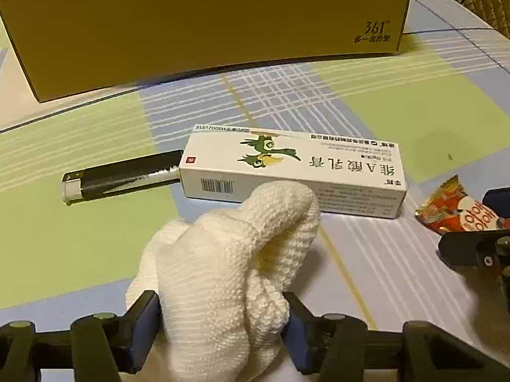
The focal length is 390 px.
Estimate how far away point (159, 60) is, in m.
0.29
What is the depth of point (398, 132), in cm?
25.3
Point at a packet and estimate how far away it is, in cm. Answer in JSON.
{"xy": [453, 209], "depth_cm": 18.7}
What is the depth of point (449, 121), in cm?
25.9
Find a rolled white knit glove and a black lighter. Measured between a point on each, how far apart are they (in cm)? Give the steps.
Rolled white knit glove: pixel (229, 285), depth ≈ 12.2 cm
Black lighter: pixel (121, 183), depth ≈ 22.9 cm
Difference across the image ≈ 7.4 cm
Depth difference = 22.9 − 12.2 = 10.7 cm
Total distance = √(difference across the image² + depth difference²) = √(7.4² + 10.7²) = 13.0 cm
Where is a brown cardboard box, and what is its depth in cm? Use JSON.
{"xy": [208, 2], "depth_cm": 25.5}
